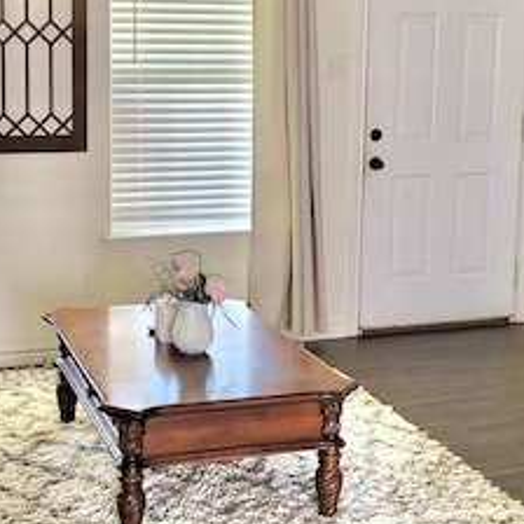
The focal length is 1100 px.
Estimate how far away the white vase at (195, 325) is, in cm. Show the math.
Endpoints: (192, 302), (192, 356)
Real span ≈ 18.1 cm
Apparent span = 356 − 302 = 54 px
Depth = focal length × real span / apparent span = 1100 × 18.1 / 54 = 368.7 cm
